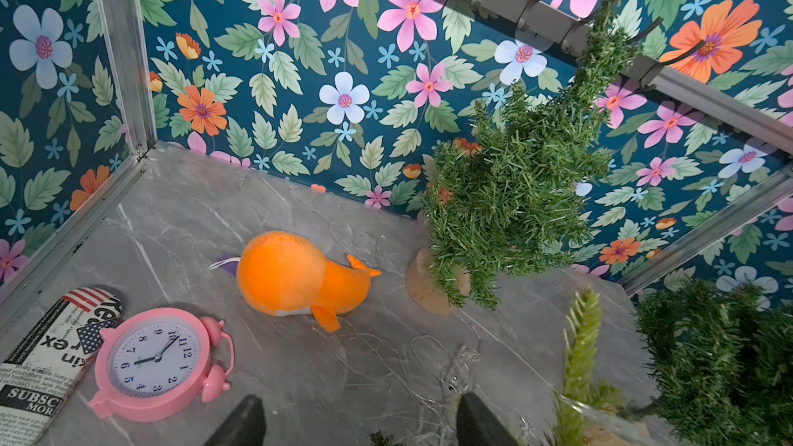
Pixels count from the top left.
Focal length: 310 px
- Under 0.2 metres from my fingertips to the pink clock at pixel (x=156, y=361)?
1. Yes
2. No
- 2. No
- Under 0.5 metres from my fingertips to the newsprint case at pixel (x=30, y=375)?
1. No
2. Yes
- 2. Yes
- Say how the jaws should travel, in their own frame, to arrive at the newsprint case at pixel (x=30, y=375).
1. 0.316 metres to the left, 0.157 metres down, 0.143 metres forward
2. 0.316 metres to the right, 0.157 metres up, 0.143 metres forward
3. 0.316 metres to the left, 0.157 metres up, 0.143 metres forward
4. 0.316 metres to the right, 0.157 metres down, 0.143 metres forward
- 1. 0.316 metres to the left, 0.157 metres down, 0.143 metres forward
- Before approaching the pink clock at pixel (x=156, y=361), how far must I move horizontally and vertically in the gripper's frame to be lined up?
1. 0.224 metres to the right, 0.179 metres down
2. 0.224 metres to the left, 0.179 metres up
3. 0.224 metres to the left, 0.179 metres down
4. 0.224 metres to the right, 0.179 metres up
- 3. 0.224 metres to the left, 0.179 metres down
